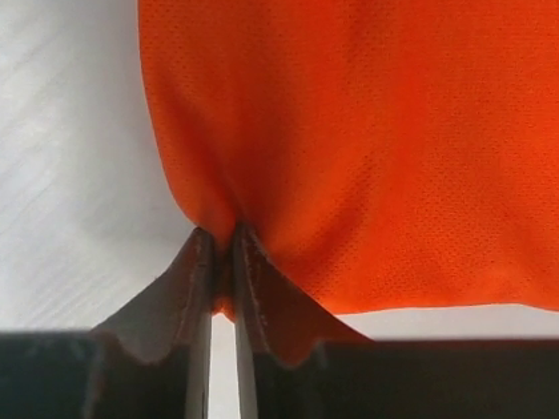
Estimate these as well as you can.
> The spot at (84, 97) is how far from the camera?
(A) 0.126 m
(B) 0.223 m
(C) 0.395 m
(A)
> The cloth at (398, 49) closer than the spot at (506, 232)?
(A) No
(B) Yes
(B)
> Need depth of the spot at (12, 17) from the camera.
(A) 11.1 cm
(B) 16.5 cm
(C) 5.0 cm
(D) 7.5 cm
(A)
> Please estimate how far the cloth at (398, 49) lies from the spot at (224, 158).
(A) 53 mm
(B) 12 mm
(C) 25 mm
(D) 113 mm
(A)
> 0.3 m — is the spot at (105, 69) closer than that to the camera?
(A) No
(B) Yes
(B)
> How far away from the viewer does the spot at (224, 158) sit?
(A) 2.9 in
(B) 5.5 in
(B)
